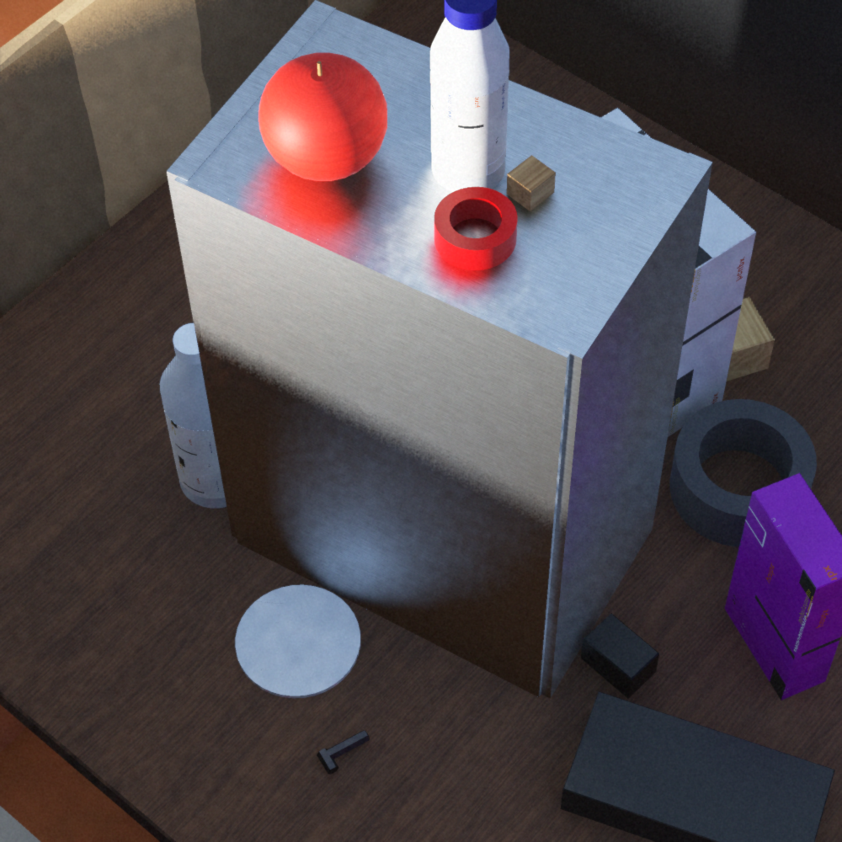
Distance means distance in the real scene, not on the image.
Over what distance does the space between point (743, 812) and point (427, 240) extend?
0.510 m

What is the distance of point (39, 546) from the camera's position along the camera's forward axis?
1.599m

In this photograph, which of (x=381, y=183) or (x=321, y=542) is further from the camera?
(x=321, y=542)

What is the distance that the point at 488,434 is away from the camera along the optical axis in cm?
126.0

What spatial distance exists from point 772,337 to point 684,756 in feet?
1.305

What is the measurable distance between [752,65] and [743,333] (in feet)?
1.016

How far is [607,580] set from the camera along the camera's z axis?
4.987 feet

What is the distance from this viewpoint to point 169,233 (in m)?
1.787

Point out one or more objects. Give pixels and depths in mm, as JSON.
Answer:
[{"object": "bottle", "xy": [469, 96], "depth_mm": 1148}]

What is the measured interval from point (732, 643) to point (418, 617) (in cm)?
25.0

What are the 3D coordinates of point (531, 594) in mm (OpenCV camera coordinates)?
(79, 124, 1394)

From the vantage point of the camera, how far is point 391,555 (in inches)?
57.70

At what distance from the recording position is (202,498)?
1608 mm

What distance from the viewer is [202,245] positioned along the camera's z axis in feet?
4.174

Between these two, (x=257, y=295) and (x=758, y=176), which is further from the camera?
(x=758, y=176)

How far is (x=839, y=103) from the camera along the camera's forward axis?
177.8cm

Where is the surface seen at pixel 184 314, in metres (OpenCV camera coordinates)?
(-0.211, -0.095, 1.734)

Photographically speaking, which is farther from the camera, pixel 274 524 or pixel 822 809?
pixel 274 524
